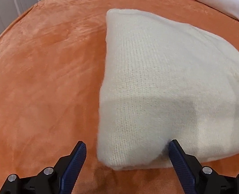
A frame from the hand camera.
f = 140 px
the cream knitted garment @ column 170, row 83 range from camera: 4.3 in
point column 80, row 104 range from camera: 6.8 in
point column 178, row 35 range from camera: 6.1 in
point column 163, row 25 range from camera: 6.4 in
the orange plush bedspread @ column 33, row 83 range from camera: 7.5 in
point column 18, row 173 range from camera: 4.5 in
